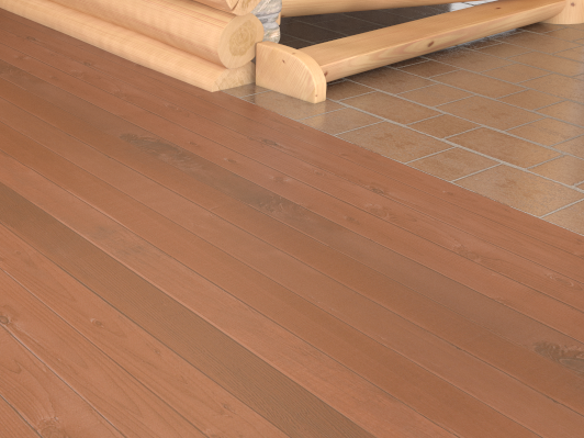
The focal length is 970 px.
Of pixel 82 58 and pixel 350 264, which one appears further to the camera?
pixel 82 58

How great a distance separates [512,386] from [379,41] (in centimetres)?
365

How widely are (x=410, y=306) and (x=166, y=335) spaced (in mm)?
918

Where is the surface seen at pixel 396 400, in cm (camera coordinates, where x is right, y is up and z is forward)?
(33, -57, 311)

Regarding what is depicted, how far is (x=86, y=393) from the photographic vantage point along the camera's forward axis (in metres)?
3.07

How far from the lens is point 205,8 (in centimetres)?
604

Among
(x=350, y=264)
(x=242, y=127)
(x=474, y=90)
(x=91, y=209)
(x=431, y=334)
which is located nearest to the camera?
(x=431, y=334)

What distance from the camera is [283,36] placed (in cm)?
723

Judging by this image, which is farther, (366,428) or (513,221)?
(513,221)

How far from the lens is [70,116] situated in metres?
5.45

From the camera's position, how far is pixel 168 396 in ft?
10.1

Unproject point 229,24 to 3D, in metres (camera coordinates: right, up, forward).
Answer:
(-0.37, 1.17, 5.83)

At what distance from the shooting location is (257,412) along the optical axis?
3023 mm

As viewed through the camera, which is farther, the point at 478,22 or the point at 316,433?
the point at 478,22

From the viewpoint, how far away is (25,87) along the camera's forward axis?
19.4 feet

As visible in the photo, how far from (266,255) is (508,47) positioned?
152 inches

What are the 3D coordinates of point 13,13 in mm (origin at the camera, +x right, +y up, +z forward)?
(-2203, 1626, 7617)

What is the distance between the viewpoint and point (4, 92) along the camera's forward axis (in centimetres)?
580

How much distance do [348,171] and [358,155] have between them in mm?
243

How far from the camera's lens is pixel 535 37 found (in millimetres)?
7449

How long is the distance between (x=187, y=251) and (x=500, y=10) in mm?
4290

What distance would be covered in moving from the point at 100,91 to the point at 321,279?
8.63 ft

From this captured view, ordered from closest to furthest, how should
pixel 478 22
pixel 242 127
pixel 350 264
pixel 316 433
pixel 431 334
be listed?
pixel 316 433, pixel 431 334, pixel 350 264, pixel 242 127, pixel 478 22
